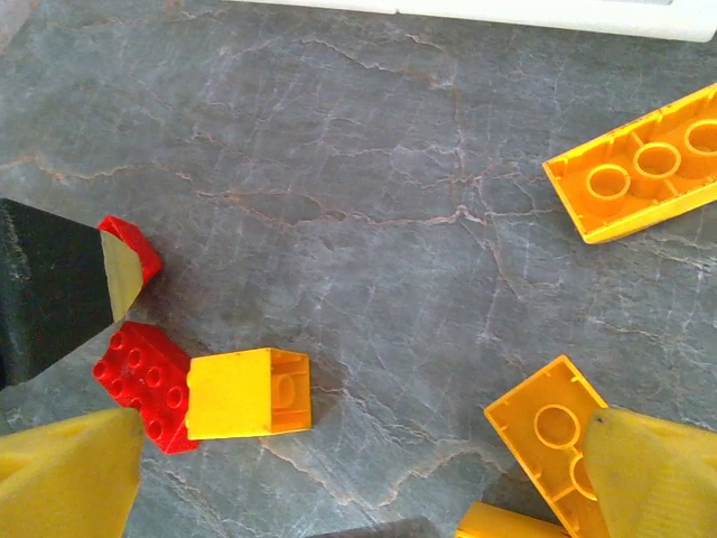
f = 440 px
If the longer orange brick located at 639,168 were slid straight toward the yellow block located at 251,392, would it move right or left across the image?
left
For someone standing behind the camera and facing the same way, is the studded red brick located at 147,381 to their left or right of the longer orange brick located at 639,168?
left
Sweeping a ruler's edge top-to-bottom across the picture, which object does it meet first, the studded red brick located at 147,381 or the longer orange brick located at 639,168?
the longer orange brick
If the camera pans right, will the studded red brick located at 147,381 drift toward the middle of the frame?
no
